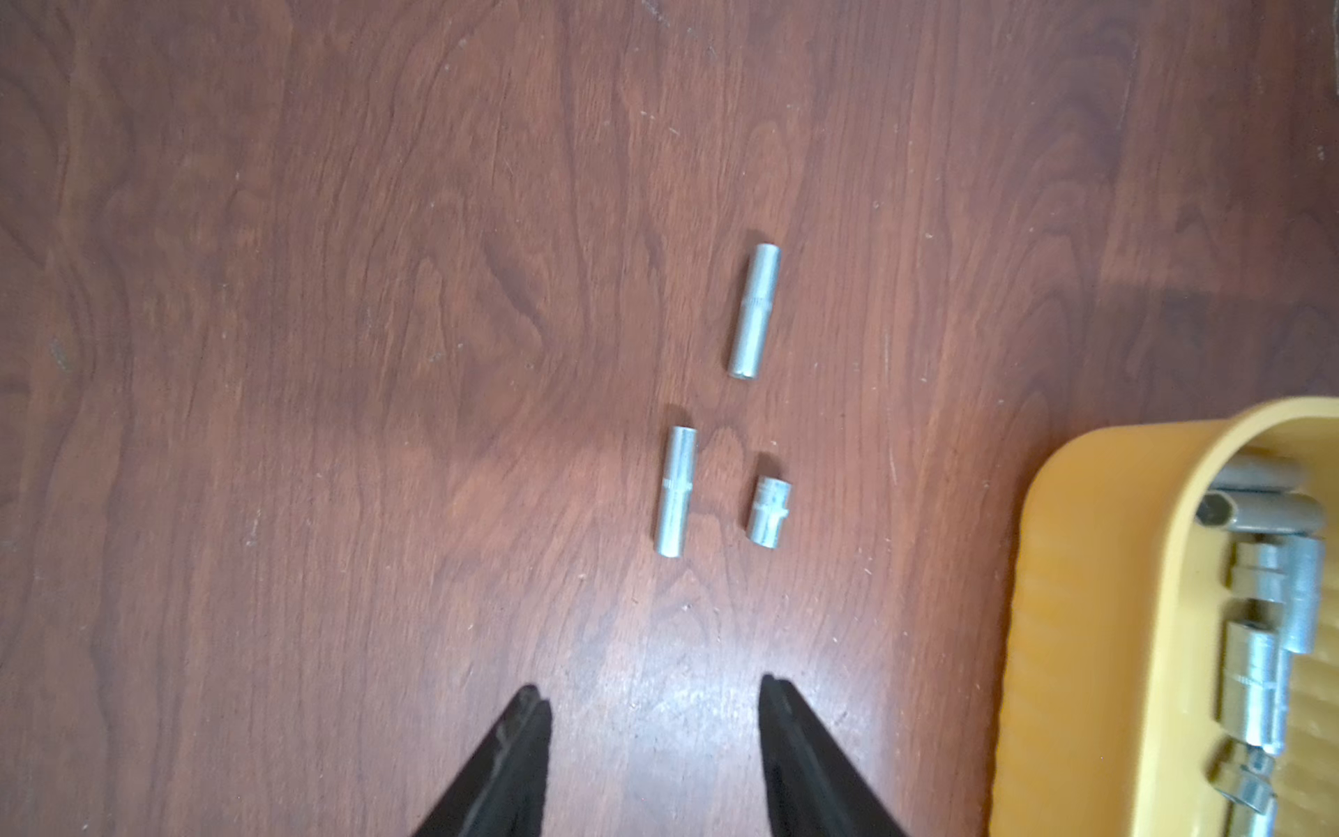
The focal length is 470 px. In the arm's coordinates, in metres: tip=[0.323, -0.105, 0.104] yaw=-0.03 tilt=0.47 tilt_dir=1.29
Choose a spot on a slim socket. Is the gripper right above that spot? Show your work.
Slim socket: pixel (760, 291)
Where the gripper would land: (634, 553)
Gap right in the image ≈ 0.048 m
Gap up in the image ≈ 0.095 m
Image right, in the arm's axes = (cos(yaw), sin(yaw)) = (cos(-0.03), sin(-0.03)) = (1.000, -0.030)
Image up, in the arm's axes = (-sin(yaw), cos(yaw)) = (0.030, 1.000)
Move = gap right × image right + gap up × image up = 0.048 × (1.000, -0.030) + 0.095 × (0.030, 1.000) = (0.051, 0.094) m
New position = tip + move = (0.323, -0.105) + (0.051, 0.094) = (0.374, -0.011) m
Distance to move = √(0.051² + 0.094²) = 0.107 m
Lined up (within 0.02 m)? 0.107 ≥ 0.02, so no
